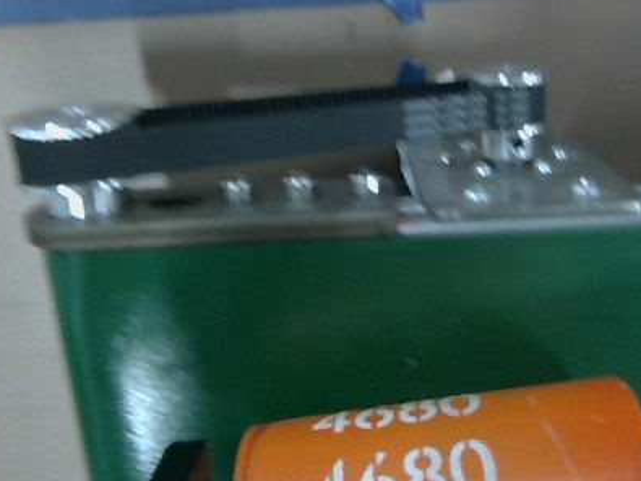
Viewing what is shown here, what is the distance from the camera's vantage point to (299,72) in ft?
0.72

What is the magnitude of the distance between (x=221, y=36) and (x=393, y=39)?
50 mm

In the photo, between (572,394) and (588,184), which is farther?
(588,184)

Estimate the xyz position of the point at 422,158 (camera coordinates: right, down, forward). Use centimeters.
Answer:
(2.5, -2.0, 18.2)

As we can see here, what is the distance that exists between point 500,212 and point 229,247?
5.9 centimetres

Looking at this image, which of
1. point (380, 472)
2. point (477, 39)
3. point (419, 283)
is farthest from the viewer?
point (477, 39)

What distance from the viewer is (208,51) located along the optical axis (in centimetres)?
22.0

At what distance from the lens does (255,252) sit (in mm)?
163

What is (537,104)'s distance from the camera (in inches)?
7.18

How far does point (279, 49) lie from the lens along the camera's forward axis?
218 millimetres

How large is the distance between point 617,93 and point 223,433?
14.8 cm

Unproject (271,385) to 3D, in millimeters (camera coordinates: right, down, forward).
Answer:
(-11, 33, 174)

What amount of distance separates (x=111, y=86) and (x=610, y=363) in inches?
6.19

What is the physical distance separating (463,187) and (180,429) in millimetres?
85

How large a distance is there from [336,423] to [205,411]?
4.1 centimetres

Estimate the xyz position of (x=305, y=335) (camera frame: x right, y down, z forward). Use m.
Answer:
(-0.003, 0.021, 0.170)

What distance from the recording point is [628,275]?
0.16 metres

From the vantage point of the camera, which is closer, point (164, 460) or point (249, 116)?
point (164, 460)

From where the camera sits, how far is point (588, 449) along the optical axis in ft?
0.45

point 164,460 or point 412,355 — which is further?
point 412,355

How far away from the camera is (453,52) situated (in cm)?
21.7

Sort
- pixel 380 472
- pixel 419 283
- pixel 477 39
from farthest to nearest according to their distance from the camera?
pixel 477 39, pixel 419 283, pixel 380 472

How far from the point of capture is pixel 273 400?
0.17m
